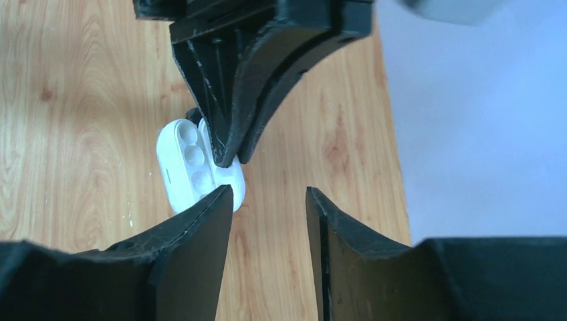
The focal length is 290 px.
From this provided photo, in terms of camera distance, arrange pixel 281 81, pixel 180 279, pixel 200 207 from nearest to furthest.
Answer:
pixel 180 279
pixel 200 207
pixel 281 81

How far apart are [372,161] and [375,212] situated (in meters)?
0.098

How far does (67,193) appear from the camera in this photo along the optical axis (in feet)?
1.181

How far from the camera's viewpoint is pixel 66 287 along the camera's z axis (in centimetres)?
4.2

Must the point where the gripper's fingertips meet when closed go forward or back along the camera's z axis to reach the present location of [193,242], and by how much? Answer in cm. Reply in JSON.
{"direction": "back", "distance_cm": 6.3}

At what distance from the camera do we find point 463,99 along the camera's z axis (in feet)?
1.522

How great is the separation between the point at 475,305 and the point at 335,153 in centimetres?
50.8

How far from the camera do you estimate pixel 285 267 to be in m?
0.455

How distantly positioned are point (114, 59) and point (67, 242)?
25.5 cm

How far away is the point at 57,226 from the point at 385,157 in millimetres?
542

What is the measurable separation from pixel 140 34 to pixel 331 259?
46.9 cm

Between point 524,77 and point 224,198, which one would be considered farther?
point 524,77

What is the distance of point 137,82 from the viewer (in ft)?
1.366

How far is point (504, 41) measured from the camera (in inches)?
16.09

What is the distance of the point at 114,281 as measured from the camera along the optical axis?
0.164 ft

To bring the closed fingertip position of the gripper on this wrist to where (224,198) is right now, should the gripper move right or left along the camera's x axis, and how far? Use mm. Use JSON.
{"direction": "left", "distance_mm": 19}

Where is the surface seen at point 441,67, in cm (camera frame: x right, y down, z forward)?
(28.2, -15.9, 49.9)

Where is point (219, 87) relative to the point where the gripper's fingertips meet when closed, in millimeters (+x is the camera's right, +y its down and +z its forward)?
(-27, -57, 8)

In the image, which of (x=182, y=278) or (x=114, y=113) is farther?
(x=114, y=113)

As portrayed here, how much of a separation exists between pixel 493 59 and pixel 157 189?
1.728 ft

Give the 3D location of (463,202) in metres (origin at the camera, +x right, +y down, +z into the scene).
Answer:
(0.301, 0.072, 0.469)

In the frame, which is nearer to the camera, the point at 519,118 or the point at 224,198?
the point at 224,198

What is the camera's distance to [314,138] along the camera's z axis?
1.699 feet

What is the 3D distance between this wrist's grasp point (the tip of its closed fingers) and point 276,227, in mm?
325

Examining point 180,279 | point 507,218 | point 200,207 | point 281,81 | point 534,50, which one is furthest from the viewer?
point 507,218

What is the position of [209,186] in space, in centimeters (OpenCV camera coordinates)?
(-4.5, 1.7, 18.1)

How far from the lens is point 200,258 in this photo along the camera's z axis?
9.2cm
